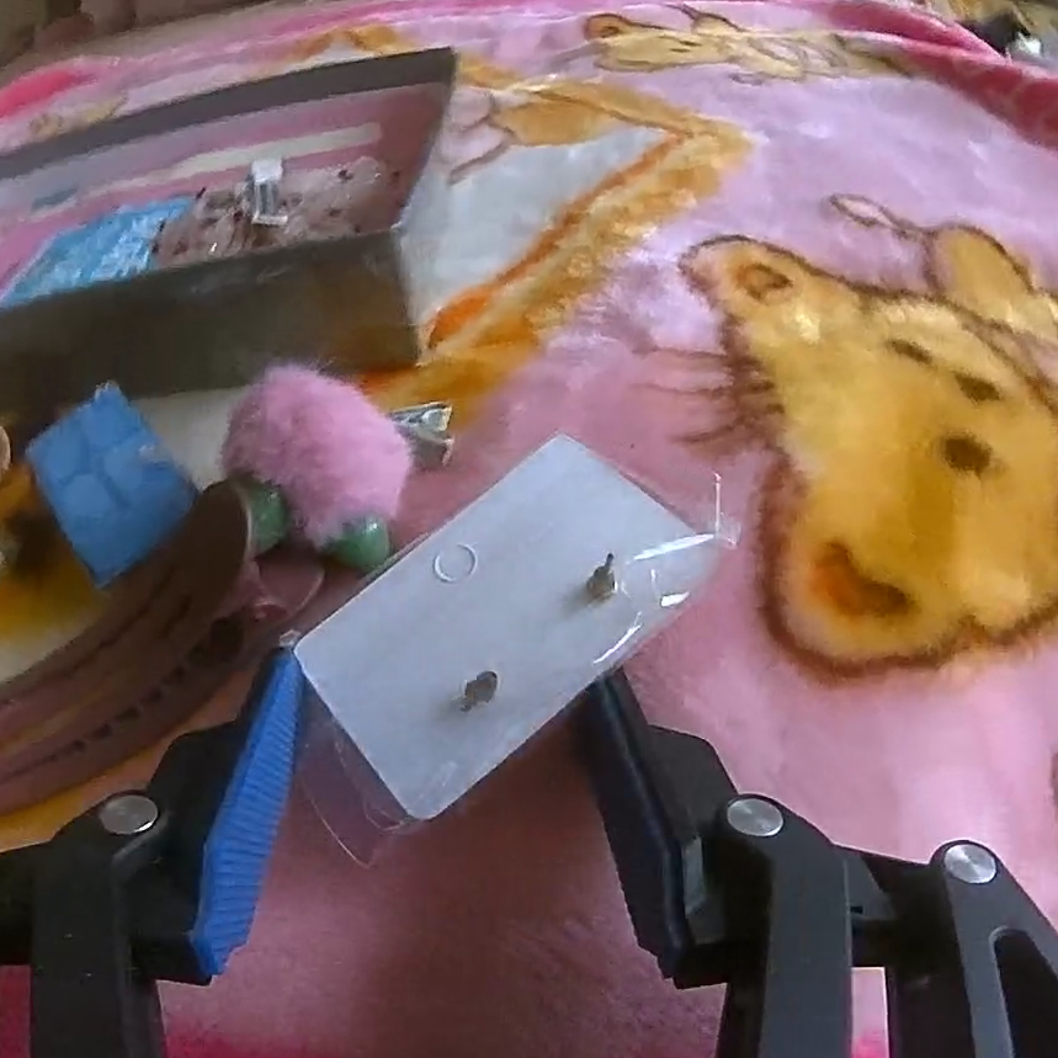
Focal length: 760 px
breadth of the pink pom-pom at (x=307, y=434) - 2.5 centimetres
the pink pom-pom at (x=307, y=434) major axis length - 3.7 centimetres
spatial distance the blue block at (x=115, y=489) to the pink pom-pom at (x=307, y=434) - 5.0 centimetres
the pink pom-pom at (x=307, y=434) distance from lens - 13.7 centimetres
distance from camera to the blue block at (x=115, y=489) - 15.3 centimetres
